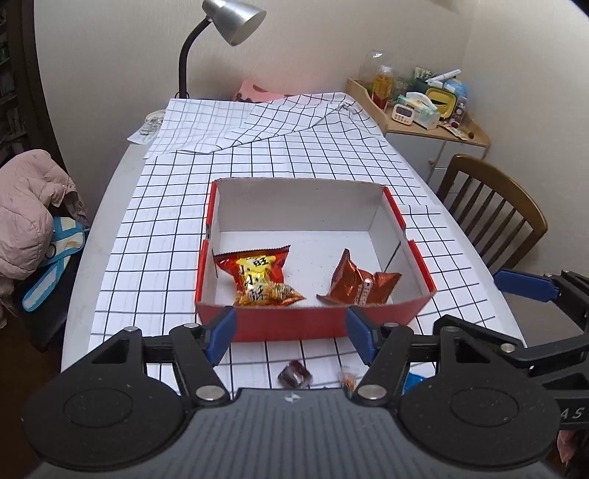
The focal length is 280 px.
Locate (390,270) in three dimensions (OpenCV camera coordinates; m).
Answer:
(0.157, 0.039, 0.417)

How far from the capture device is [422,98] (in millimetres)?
858

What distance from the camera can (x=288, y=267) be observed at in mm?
438

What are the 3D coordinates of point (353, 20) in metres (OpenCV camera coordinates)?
(0.235, -0.861, 0.774)

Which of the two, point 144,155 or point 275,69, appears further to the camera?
point 275,69

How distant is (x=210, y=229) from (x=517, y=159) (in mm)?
1198

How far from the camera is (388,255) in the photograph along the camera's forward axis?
428 millimetres

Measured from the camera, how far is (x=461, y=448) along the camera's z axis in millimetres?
36

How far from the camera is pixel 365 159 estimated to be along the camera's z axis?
701 millimetres

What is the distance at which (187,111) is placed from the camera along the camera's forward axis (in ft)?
2.426

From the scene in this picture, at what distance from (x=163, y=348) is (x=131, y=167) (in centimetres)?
65.6

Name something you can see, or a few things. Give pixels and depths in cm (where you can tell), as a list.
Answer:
- wooden chair [493,210]: 85.4 cm
- pink jacket [26,206]
- small dark wrapped candy [295,374]: 30.4 cm
- brown-red foil packet [359,286]: 36.0 cm

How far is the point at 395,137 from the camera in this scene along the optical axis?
84.2 cm

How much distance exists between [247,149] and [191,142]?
15.6 centimetres

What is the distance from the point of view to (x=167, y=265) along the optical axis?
0.414 meters

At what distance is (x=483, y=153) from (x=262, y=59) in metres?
1.015

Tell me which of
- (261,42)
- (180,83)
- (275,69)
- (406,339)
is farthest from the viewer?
(275,69)

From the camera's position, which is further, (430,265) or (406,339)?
(430,265)
